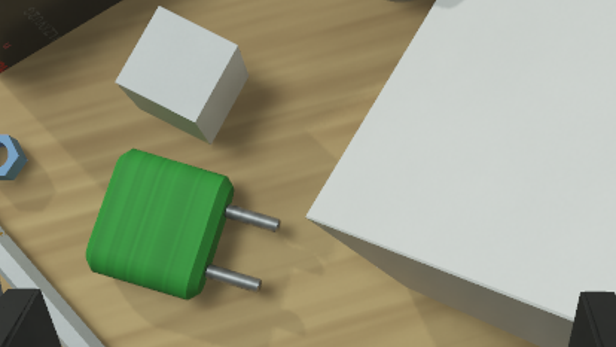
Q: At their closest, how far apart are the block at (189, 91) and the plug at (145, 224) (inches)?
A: 0.4
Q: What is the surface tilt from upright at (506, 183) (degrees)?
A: 38
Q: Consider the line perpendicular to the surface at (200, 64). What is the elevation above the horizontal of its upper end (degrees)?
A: 90
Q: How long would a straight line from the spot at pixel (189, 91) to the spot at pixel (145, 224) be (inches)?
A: 1.6
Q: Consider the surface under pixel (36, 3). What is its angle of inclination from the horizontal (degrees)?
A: 90
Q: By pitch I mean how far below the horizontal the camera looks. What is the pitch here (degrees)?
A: 78
